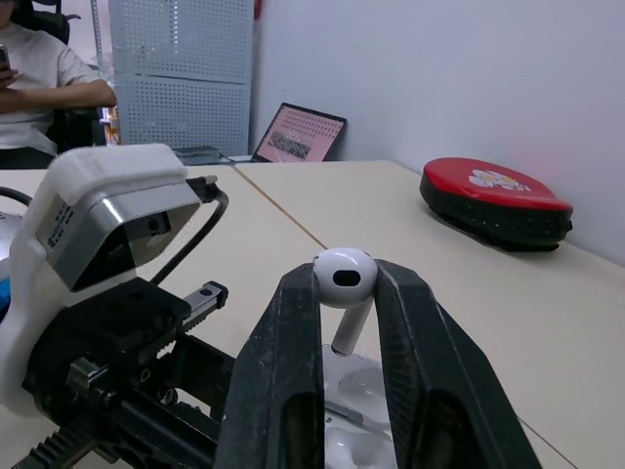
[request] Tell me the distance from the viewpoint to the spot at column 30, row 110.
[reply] About 1003 millimeters from the camera.
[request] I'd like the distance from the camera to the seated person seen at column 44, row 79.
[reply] Somewhere near 1037 millimeters.
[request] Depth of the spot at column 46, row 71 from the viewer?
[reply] Roughly 1039 millimeters from the viewpoint.
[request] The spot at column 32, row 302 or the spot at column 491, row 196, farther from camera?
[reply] My answer is the spot at column 491, row 196.
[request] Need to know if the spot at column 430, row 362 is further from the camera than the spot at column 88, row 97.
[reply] No
